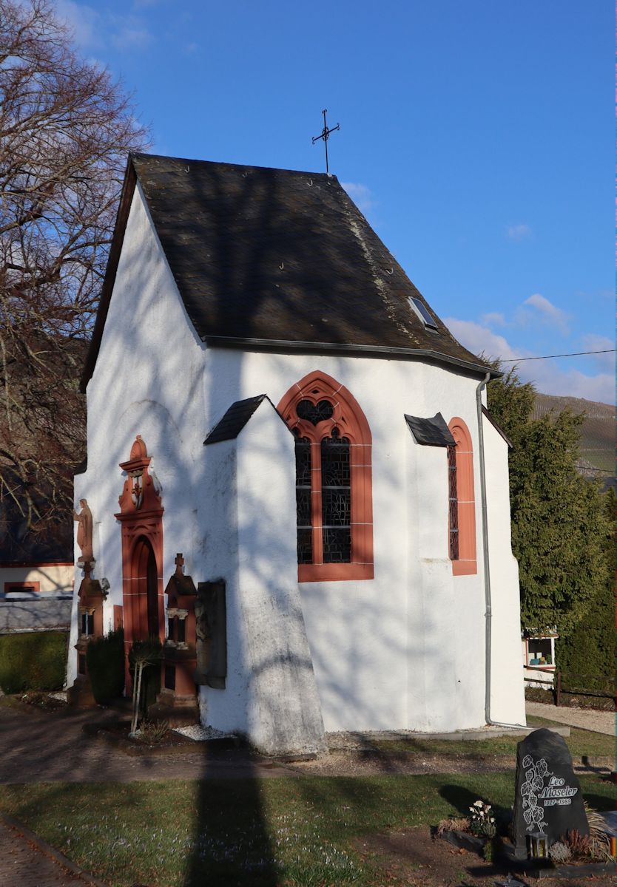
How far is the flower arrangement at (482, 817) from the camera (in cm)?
794.1
